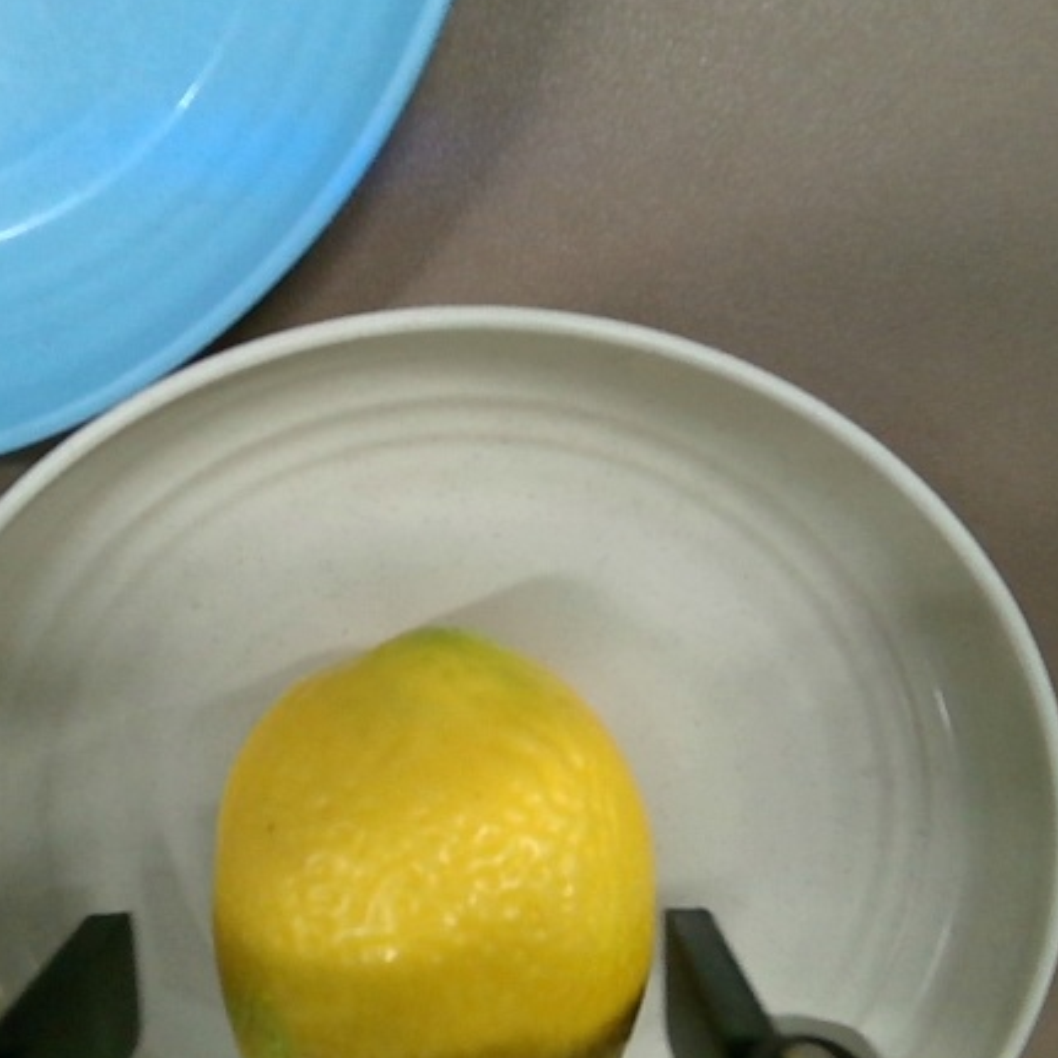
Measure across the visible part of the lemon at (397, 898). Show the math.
Real span ~ 6.2 cm
Endpoints: (212, 898), (654, 898)
Span in the image = 654 - 212 = 442 px
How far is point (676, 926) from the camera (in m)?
0.142
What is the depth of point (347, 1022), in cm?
12.2
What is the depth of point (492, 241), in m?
0.144
